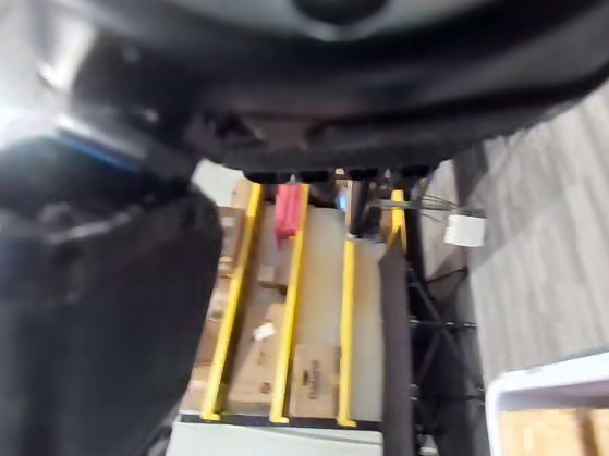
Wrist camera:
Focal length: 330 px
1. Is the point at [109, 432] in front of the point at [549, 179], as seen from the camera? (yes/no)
yes
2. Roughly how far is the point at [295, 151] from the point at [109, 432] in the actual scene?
62 mm
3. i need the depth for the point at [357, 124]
58 mm
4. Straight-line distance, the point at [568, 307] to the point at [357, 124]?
1336 mm
